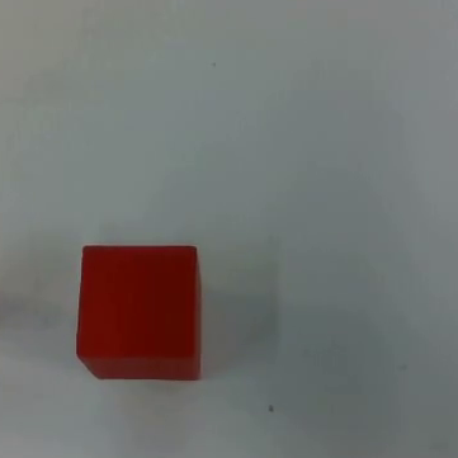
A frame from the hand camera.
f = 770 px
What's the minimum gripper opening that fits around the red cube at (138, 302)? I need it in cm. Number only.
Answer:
4.8
